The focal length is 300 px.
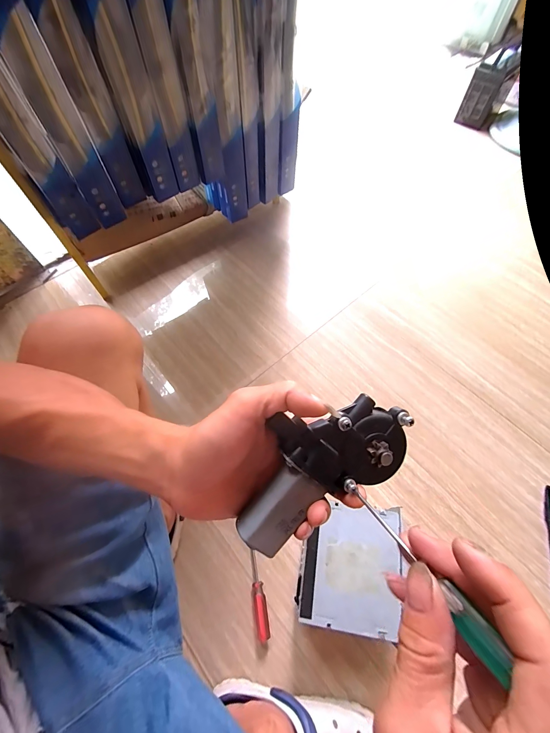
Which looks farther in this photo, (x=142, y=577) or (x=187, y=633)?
(x=187, y=633)

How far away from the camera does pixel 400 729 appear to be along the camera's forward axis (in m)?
0.123

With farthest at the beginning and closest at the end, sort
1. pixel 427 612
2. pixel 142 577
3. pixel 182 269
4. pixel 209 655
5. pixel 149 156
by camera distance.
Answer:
pixel 182 269 > pixel 149 156 > pixel 209 655 > pixel 142 577 > pixel 427 612

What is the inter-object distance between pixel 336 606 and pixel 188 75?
91.4cm

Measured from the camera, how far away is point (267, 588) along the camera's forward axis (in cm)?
55.9

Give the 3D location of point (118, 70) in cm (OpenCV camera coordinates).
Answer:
(-24.9, -47.1, 48.2)

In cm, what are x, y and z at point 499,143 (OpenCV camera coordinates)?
(89.9, -89.4, 121.8)

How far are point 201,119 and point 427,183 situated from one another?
894 millimetres

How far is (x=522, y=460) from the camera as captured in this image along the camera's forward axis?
25.45 inches

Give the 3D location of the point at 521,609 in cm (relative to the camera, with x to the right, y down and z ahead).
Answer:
(9.4, 9.3, 11.6)

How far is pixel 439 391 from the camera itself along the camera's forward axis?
721 millimetres

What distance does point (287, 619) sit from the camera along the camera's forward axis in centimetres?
53.0

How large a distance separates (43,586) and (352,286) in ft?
4.364

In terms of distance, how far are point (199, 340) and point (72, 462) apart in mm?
590

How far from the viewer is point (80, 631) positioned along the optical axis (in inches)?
12.50

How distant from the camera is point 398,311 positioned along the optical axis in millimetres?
833

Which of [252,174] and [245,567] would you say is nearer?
[245,567]

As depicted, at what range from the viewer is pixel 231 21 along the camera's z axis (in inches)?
20.87

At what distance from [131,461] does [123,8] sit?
0.610 m

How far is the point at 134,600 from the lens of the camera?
370mm

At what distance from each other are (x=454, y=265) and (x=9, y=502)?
1106 millimetres

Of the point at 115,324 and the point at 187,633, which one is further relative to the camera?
the point at 187,633

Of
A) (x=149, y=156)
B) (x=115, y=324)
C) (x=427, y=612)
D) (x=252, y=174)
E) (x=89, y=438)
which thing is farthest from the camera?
(x=252, y=174)
